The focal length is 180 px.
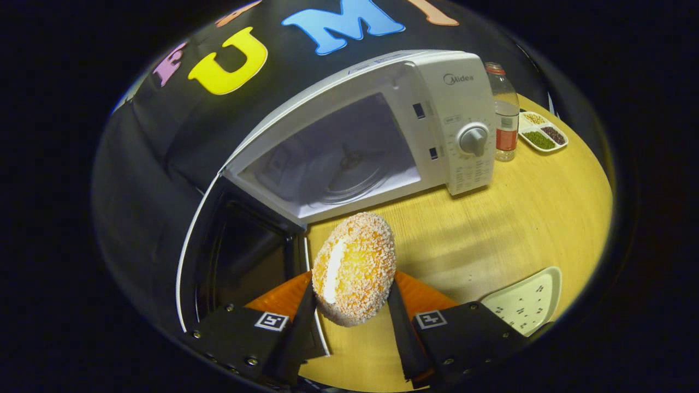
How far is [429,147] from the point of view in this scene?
7.94 inches

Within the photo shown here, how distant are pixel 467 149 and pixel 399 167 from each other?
15.1 cm

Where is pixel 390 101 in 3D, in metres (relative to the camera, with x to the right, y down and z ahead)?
(0.041, -0.115, 0.151)

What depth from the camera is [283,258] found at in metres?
0.311

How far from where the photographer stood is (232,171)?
0.797 ft

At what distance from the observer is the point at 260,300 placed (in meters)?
0.083

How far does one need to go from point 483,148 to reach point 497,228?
137mm

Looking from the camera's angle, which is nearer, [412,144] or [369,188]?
[412,144]

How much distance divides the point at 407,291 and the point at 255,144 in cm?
24.6

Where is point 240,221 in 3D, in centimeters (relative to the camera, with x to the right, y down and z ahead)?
(-19.0, 4.1, 25.5)

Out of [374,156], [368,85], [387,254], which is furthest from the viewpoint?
[374,156]

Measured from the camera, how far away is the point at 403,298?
91 millimetres

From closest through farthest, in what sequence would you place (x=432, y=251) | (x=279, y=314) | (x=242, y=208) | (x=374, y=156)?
(x=279, y=314) → (x=432, y=251) → (x=242, y=208) → (x=374, y=156)

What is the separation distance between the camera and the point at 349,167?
375mm

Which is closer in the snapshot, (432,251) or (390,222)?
(432,251)

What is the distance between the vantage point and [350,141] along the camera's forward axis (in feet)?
1.302

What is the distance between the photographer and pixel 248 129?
0.500 metres

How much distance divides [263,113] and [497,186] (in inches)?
26.02

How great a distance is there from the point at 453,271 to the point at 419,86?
25.7 cm

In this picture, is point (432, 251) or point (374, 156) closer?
point (432, 251)

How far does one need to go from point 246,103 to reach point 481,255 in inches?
28.92

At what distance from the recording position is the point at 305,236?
0.377 metres

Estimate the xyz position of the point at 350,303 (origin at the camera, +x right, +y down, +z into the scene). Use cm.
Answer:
(0.0, 7.4, 9.3)
